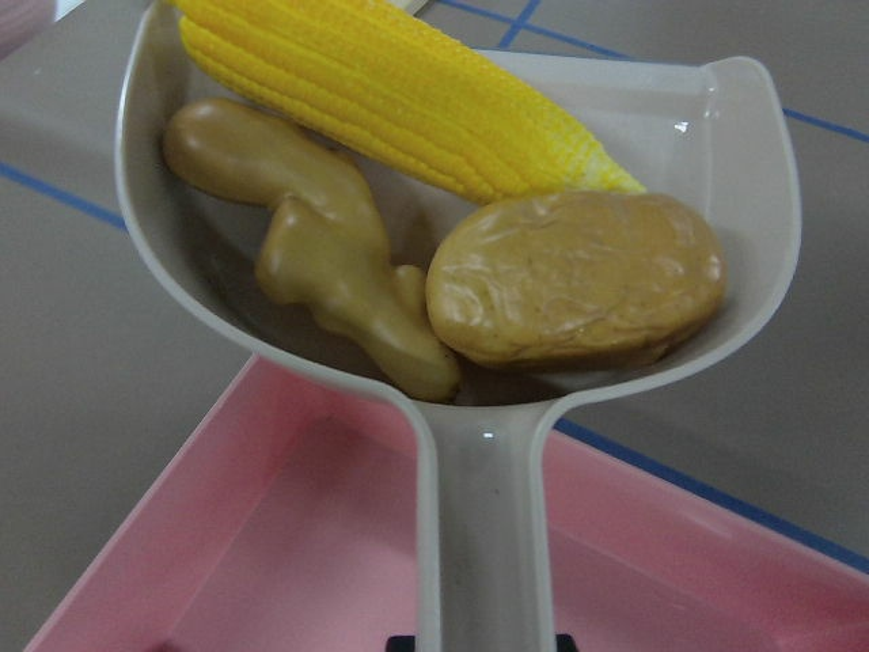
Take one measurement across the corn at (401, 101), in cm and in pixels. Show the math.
Physical span ≈ 4.3 cm
Edge pixels: (373, 160), (436, 30)
Span in pixels = √((436 - 373)² + (160 - 30)²) = 144 px
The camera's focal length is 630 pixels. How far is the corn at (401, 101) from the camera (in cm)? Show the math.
Depth = focal length · physical span / span in pixels = 630 · 4.3 / 144 = 18.8 cm
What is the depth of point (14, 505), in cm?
38.6
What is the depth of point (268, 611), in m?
0.357
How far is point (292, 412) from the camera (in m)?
0.391
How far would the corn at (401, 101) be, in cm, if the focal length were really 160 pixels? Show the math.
Depth = focal length · physical span / span in pixels = 160 · 4.3 / 144 = 4.8 cm
